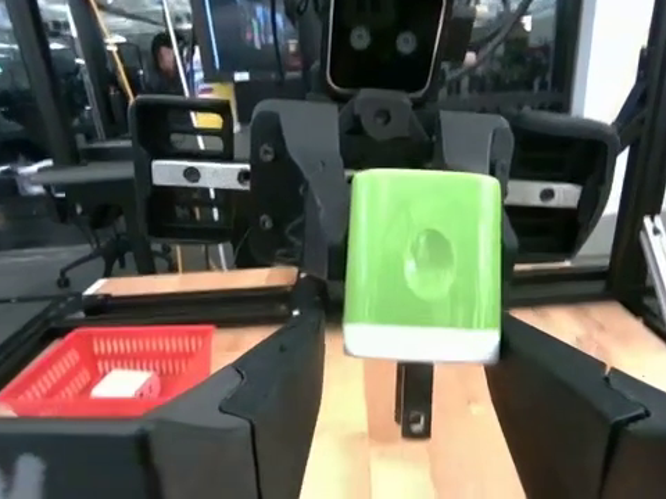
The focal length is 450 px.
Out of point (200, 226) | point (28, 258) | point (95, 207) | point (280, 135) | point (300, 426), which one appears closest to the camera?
point (300, 426)

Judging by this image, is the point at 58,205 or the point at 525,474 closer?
the point at 525,474

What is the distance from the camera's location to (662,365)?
1.417 ft

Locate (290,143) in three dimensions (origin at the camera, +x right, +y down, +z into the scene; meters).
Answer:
(-0.014, -0.035, 0.148)

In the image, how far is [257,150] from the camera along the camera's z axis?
0.528 feet

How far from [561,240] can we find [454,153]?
0.252ft

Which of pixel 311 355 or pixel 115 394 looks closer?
pixel 311 355

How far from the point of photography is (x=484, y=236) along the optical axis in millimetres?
96

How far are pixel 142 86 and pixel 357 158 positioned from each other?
2807 mm

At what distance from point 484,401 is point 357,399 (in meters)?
0.12

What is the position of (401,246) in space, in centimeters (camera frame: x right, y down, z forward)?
(1.5, -0.1, 9.8)

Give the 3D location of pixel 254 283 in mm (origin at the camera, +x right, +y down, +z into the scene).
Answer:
(-113, 50, 664)

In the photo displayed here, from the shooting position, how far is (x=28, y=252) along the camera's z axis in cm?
340.8

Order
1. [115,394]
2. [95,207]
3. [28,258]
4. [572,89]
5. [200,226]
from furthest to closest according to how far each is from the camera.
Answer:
[28,258], [572,89], [95,207], [115,394], [200,226]

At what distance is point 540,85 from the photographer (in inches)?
117.67

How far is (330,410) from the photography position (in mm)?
416

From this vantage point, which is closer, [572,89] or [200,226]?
[200,226]

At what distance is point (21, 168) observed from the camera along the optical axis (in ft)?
6.42

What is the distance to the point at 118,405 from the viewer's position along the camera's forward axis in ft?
1.23

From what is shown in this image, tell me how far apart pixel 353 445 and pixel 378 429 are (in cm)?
2.9

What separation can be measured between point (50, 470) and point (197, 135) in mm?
155

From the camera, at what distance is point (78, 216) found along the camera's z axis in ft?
3.10
